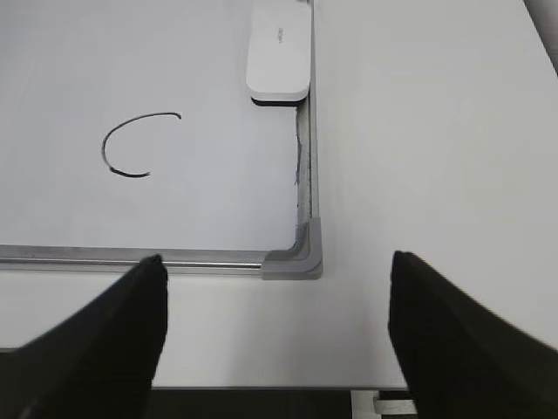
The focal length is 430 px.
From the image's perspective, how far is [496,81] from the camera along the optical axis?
1.412ft

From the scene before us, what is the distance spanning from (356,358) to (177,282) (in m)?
0.140

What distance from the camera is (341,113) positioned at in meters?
0.411

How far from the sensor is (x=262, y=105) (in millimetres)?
413

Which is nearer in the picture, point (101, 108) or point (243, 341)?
point (243, 341)

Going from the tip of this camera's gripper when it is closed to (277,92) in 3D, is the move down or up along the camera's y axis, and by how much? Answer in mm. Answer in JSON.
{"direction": "up", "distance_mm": 118}

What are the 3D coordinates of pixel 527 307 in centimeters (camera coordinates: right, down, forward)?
(17.7, 8.2, 31.0)

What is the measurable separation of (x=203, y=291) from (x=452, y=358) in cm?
25.7

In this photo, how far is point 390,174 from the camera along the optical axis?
37.4 cm

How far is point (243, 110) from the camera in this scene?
0.409 m

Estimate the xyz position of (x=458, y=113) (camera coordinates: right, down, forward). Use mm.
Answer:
(168, -75, 409)

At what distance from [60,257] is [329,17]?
1.208 ft

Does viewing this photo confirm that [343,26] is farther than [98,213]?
Yes

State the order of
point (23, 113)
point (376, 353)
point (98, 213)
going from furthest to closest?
1. point (23, 113)
2. point (98, 213)
3. point (376, 353)

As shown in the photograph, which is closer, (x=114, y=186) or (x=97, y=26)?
(x=114, y=186)

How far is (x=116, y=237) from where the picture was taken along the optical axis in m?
0.339

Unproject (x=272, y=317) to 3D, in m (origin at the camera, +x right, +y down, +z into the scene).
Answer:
(-0.006, 0.089, 0.309)

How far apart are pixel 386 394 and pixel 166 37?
402mm

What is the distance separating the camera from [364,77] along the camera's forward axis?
0.437 metres

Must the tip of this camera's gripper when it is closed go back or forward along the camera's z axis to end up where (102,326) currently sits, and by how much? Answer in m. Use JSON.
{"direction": "back", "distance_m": 0.038}

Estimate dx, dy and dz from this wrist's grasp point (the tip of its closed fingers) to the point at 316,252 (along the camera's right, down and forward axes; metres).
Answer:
(0.028, 0.019, 0.200)

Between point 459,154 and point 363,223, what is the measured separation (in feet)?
0.379

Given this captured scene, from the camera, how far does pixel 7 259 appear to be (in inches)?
12.77

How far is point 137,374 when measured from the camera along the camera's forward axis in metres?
0.098

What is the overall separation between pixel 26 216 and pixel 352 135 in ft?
0.939

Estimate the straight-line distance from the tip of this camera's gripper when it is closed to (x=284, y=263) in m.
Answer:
0.199

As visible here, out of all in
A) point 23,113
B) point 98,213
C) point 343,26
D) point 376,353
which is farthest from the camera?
point 343,26
